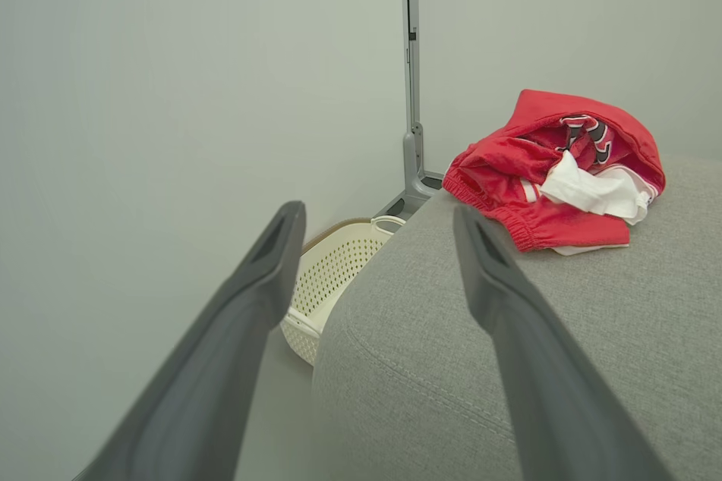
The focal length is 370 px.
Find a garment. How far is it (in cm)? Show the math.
Pixel: (498, 174)
Edge pixels: (505, 125), (627, 225)
Size in pixels = sqrt((627 - 505)^2 + (225 - 125)^2) = 158 px
Physical size ≈ 15.3 cm
Depth = focal length * physical size / size in pixels = 370 * 15.3 / 158 = 35.8 cm
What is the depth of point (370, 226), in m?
0.818
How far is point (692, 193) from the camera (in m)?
0.392
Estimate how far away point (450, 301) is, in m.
0.312
